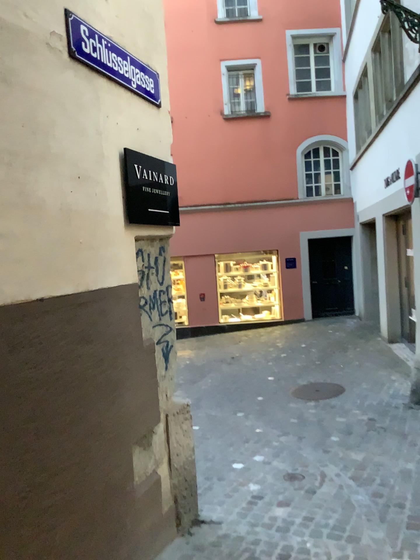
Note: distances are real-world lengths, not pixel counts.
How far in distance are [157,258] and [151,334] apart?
0.47 meters

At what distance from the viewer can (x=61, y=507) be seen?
1906mm

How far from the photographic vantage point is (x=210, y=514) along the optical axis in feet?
10.5

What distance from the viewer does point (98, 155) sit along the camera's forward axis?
2299 millimetres

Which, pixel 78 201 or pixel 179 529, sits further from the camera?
pixel 179 529

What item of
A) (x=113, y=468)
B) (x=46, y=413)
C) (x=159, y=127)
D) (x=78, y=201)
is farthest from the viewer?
(x=159, y=127)

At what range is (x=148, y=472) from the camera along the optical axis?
2.63 m

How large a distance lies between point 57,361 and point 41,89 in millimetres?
1118

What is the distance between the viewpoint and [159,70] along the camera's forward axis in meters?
2.96

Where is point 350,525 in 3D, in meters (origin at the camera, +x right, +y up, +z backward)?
(0.90, -1.61, -2.99)

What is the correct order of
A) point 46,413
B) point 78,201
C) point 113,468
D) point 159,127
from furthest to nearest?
point 159,127 → point 113,468 → point 78,201 → point 46,413

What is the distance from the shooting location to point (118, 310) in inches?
94.8

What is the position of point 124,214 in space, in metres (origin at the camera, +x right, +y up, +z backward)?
(-0.45, 0.32, -2.49)

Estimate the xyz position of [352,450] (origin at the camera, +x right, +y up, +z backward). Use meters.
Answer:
(1.29, -1.60, -4.22)

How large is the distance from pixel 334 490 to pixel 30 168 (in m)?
3.10

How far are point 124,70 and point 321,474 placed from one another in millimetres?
3306

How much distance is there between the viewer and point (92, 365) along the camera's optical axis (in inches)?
84.6

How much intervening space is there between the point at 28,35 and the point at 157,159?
1.07 m

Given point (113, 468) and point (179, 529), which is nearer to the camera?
point (113, 468)

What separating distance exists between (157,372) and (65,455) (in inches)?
33.3

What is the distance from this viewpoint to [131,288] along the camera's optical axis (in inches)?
99.4

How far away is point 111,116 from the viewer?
2414mm
